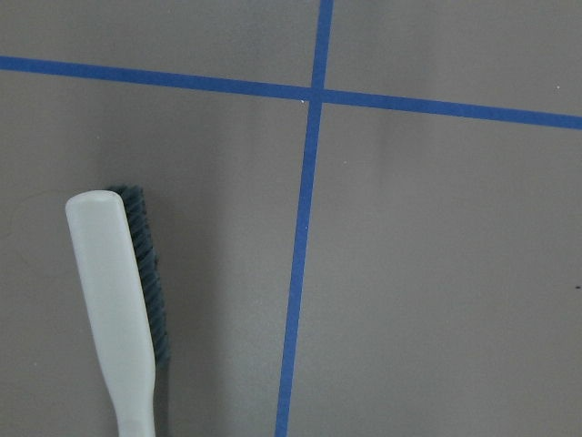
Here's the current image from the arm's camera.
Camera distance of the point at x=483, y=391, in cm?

35.0

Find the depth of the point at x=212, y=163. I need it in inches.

12.8

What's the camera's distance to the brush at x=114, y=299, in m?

0.288

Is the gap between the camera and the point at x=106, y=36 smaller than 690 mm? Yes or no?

yes

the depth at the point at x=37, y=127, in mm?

320

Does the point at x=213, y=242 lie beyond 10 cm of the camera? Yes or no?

yes

